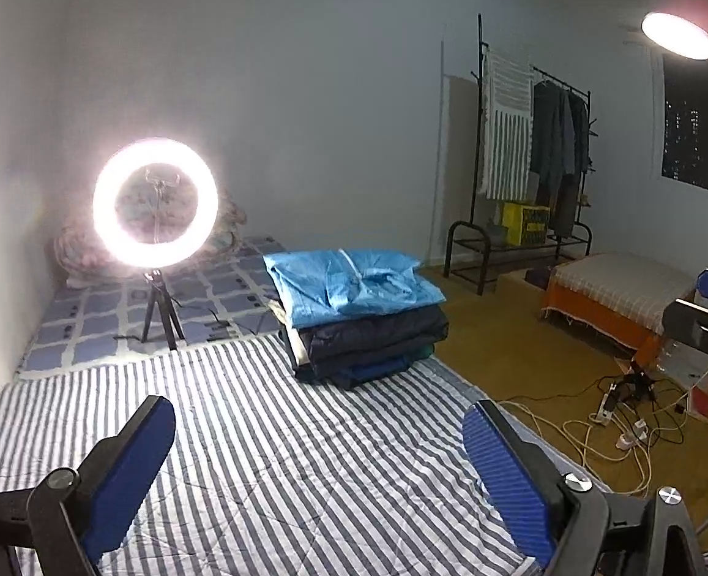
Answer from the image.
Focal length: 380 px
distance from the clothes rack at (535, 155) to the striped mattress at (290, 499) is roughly 253 cm
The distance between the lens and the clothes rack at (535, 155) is 226 cm.
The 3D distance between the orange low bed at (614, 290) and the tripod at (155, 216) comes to 192 cm.
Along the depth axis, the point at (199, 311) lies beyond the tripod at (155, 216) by 36 cm.
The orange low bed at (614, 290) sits 155 cm from the camera.
